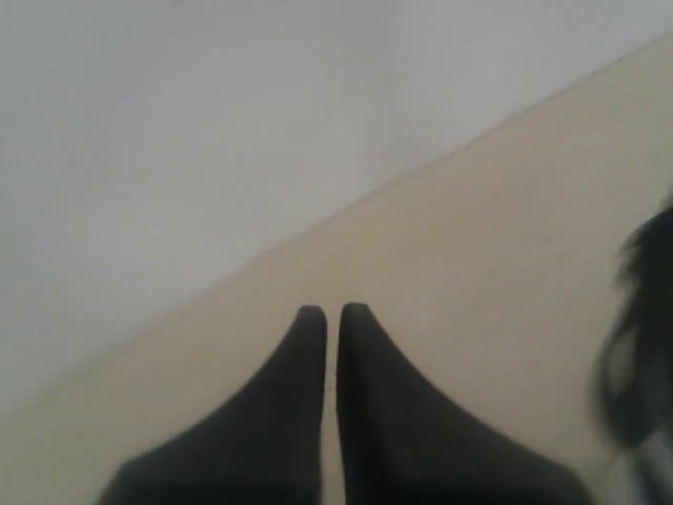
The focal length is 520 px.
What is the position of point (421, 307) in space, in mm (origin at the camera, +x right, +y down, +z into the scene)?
(93, 85, 560)

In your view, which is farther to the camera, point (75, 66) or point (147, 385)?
point (147, 385)

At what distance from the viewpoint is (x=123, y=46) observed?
409 millimetres

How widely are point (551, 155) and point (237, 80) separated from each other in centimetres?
36.4

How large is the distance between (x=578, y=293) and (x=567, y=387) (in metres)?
0.095

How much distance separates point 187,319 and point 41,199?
229 mm

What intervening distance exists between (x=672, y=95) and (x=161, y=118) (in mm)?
549

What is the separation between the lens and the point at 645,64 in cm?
61.3

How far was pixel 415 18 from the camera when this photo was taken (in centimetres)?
49.2

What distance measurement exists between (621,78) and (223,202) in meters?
0.488

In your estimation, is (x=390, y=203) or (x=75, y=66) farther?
(x=390, y=203)

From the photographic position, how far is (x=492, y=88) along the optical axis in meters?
0.611

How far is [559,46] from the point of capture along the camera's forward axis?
59.4 cm

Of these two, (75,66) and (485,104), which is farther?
(485,104)

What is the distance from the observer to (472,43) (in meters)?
0.545

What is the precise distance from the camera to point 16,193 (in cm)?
47.6

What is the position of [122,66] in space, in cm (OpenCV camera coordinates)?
(-17.2, -13.1, 42.1)

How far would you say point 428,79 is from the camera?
1.844 ft

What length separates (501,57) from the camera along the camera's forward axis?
0.576 meters

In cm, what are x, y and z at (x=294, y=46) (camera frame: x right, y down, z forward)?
(-3.6, -16.4, 46.7)

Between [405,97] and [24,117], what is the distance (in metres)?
0.364
